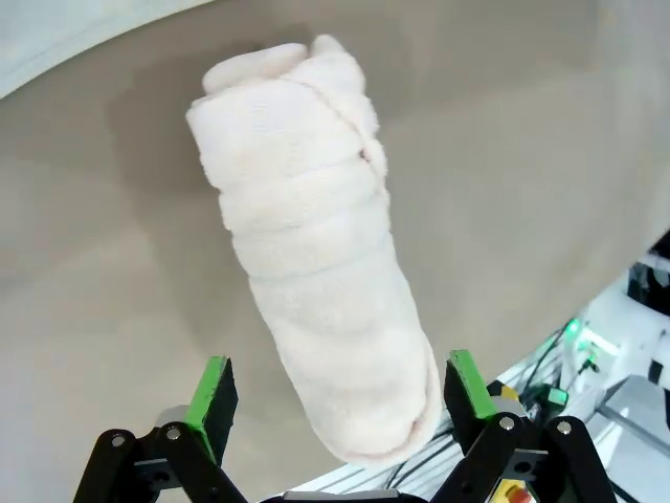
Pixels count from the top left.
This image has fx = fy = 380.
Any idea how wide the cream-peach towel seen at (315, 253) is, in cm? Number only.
6.5
